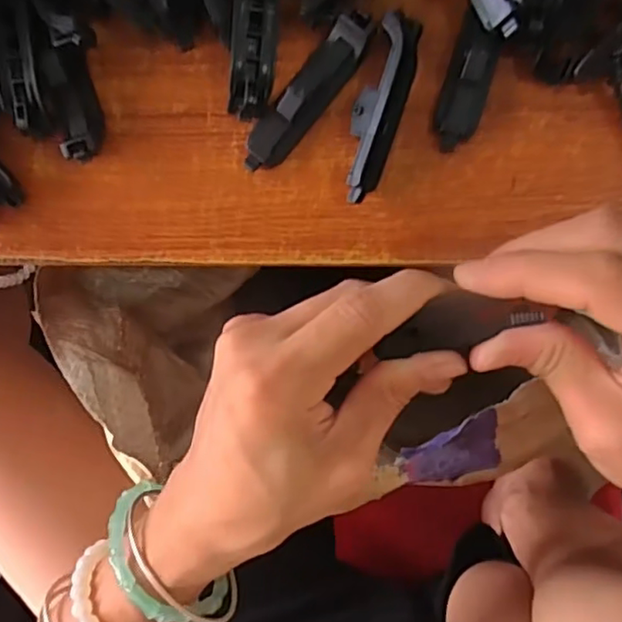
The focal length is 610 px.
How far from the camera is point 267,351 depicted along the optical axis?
187mm

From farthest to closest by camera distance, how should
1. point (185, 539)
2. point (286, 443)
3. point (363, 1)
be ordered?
point (363, 1), point (185, 539), point (286, 443)

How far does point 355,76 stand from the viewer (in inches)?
10.02

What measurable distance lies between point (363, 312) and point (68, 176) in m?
0.16

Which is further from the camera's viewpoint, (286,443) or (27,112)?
(27,112)

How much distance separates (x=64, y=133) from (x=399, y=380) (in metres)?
0.18

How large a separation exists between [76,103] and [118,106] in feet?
0.06

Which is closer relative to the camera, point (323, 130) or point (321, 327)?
point (321, 327)

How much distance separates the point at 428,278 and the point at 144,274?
0.760ft

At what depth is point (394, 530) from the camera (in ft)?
1.59

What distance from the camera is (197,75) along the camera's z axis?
0.861ft

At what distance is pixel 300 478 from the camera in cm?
19.4

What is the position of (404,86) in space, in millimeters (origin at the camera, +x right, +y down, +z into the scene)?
(39, -95, 254)

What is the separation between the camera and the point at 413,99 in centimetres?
25.5

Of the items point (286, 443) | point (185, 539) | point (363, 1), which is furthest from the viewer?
point (363, 1)

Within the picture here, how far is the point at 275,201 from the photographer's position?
0.26 m

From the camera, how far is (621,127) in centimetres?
24.8

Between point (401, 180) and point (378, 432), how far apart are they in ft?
0.37

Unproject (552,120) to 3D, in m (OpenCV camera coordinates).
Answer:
(0.101, -0.080, 0.252)

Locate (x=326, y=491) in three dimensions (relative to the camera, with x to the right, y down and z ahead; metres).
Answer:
(0.005, 0.059, 0.198)

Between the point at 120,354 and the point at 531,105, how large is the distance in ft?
0.79

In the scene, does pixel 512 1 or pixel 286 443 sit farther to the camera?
pixel 512 1

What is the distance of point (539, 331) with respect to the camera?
0.637ft
